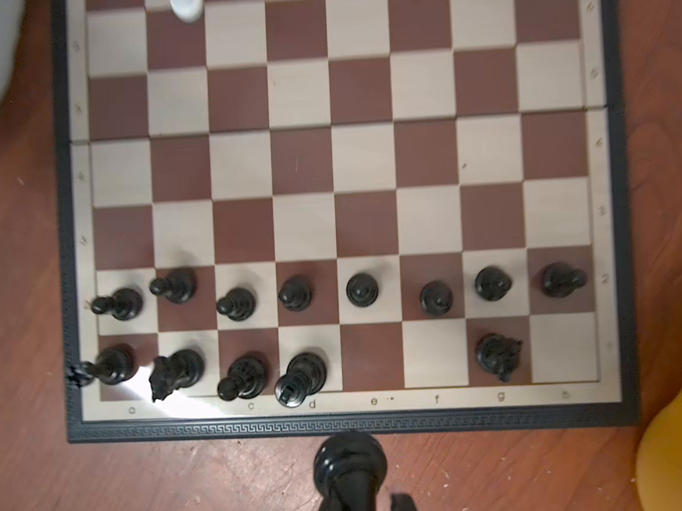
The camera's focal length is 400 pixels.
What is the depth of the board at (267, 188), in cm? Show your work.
Physical span ≈ 28.8 cm
Endpoints: (59, 195), (626, 178)
Span in the image = √((626 - 59)² + (195 - 178)²) = 567 px
Depth = focal length · physical span / span in the image = 400 · 28.8 / 567 = 20.3 cm
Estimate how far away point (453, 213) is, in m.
0.20
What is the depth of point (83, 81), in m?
0.21
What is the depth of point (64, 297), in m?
0.21
